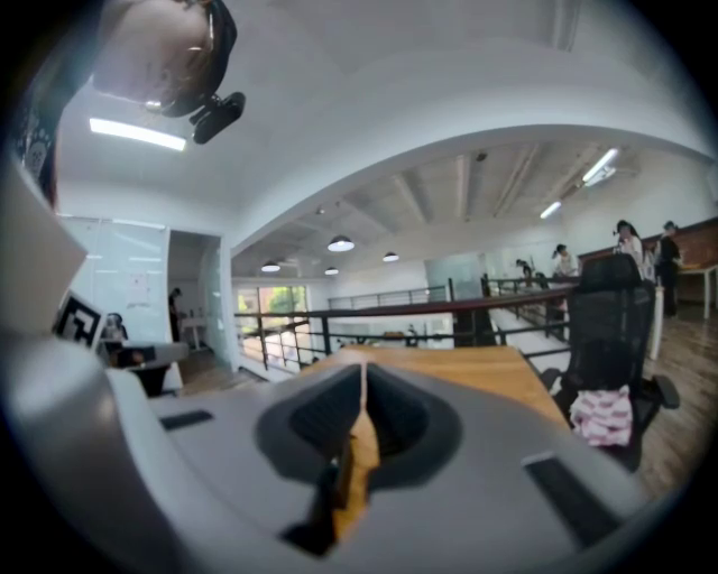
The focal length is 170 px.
Question: Tell me which of point (346, 205) and point (367, 313) is more distant from the lens.
Answer: Point (346, 205)

Question: Give me the range from the camera to point (479, 223).
Answer: 5.36 m

Question: Tell me which of point (402, 296) and point (306, 138) is more distant from the lens.
Answer: Point (402, 296)

Question: I'm checking: point (328, 144) further than 1 m from the camera? Reply YES or NO.
Answer: YES

Question: Quick check: how far is point (367, 313) from point (402, 296)?
Answer: 5.48 m

Question: What's the distance from my viewpoint to point (495, 164)?
Answer: 2.73 m

Question: How far apart, point to point, are point (495, 164) and point (346, 205)?
Answer: 3.85 m

